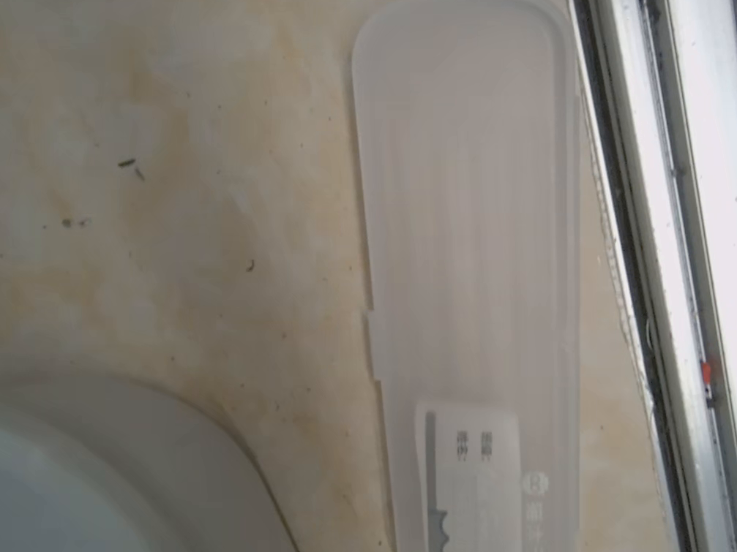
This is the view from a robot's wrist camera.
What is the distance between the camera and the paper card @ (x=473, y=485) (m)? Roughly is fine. about 0.18 meters
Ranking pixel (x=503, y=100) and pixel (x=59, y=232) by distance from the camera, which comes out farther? pixel (x=59, y=232)
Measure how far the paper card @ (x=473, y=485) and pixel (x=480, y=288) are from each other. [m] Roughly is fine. about 0.07 meters
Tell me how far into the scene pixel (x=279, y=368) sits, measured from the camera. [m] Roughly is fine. about 0.21 meters
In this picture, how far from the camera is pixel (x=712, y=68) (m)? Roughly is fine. about 0.16 meters
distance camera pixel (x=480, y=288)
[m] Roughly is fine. about 0.18 meters
